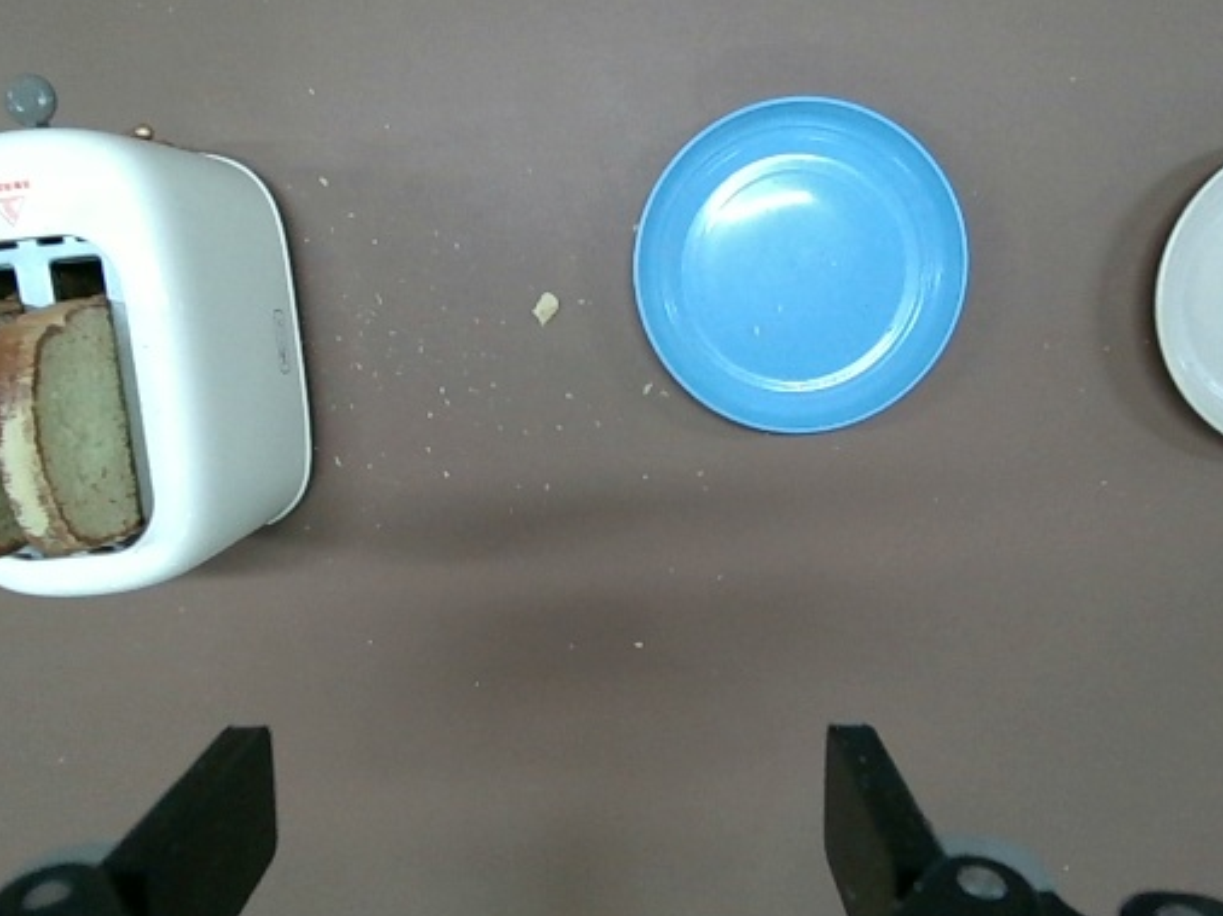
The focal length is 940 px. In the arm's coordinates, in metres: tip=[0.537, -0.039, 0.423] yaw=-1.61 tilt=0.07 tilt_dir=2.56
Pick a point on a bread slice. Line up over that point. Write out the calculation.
Bread slice: at (54, 363)
Where the gripper would land: (620, 389)
Error right in the image ≈ -0.228 m
Error up in the image ≈ 0.044 m
Image right, in the arm's axes = (cos(yaw), sin(yaw)) = (cos(-1.61), sin(-1.61)) = (-0.039, -0.999)
Image up, in the arm's axes = (-sin(yaw), cos(yaw)) = (0.999, -0.039)
Move = error right * image right + error up * image up = -0.228 * (-0.039, -0.999) + 0.044 * (0.999, -0.039) = (0.053, 0.226) m
Target = tip + move = (0.537, -0.039) + (0.053, 0.226) = (0.590, 0.187) m
Distance to move = sqrt(0.053^2 + 0.226^2) = 0.232 m
Lined up before the move (within 0.02 m)? 0.232 >= 0.02, so no
